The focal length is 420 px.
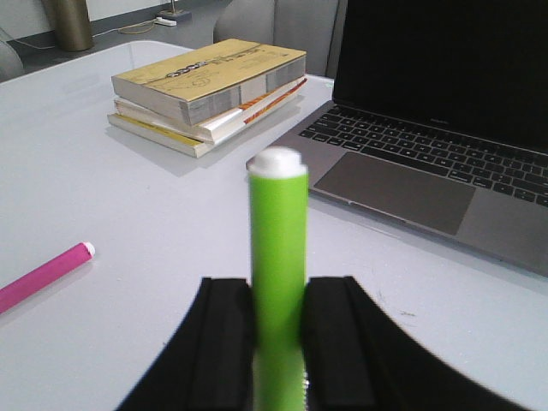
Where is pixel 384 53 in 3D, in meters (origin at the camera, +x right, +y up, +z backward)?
(0.143, 0.180, -0.537)

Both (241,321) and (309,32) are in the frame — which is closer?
(241,321)

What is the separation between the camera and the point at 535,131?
18.90 inches

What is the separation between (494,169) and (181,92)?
345 mm

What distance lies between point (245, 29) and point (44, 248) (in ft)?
2.381

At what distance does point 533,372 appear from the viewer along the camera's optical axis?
10.55 inches

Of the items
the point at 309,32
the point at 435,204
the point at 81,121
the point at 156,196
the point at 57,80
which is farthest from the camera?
the point at 309,32

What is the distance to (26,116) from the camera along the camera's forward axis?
22.50 inches

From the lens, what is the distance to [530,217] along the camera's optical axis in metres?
0.383

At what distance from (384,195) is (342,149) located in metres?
0.095

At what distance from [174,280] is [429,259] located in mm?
209

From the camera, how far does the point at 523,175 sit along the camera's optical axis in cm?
43.7

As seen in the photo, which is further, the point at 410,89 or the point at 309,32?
the point at 309,32

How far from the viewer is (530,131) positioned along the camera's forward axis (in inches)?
19.00

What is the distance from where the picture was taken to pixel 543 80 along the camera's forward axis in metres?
0.459

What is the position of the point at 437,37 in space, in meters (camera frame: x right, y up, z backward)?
(0.194, 0.186, -0.499)

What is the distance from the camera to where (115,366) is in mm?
273

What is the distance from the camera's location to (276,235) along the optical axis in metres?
0.098

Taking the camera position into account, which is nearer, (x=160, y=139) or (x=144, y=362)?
(x=144, y=362)

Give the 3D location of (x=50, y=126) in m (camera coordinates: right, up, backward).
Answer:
(-0.286, 0.090, -0.551)

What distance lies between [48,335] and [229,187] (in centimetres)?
21.0

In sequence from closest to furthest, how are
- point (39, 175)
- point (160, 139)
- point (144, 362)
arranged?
1. point (144, 362)
2. point (39, 175)
3. point (160, 139)

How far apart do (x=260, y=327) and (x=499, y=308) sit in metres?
0.268
